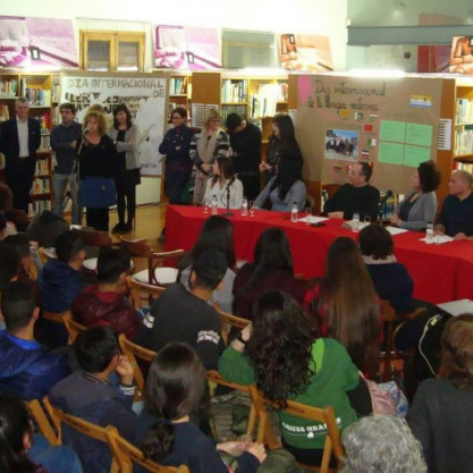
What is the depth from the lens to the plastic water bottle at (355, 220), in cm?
771.9
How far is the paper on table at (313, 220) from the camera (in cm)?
804.7
